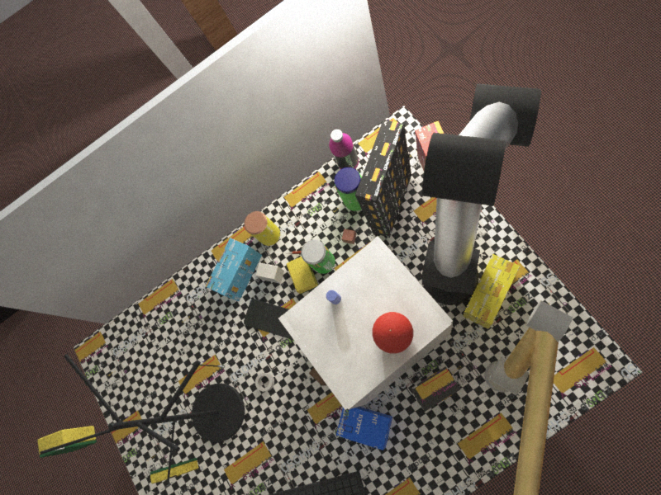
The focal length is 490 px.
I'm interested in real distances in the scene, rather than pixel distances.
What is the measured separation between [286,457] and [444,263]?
0.650m

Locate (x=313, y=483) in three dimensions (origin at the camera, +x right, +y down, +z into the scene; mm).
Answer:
(-42, 585, 1209)

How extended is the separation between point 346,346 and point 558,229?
53.02 inches

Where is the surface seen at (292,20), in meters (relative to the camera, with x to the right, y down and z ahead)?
(-0.087, -0.514, 1.103)

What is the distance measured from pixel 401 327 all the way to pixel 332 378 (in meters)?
0.194

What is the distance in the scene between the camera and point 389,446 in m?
1.206

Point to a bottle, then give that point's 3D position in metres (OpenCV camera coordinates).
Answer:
(343, 150), at (0.034, -0.259, 1.304)

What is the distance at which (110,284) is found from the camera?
154.7 cm

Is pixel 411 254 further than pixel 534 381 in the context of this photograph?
Yes

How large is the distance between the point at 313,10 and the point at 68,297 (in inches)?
42.64

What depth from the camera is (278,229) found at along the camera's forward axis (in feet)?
4.612

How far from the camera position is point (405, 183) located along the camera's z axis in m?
1.323

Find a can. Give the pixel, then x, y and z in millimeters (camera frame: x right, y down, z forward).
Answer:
(317,256), at (-33, 24, 1245)

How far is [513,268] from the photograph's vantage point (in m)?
1.156

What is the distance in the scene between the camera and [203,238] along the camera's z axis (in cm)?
165.2

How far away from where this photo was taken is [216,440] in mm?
1288

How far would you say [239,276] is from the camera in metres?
1.332

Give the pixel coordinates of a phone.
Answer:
(266,318)

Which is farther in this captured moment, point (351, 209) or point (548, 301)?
point (351, 209)

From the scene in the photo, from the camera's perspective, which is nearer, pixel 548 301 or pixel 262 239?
pixel 548 301
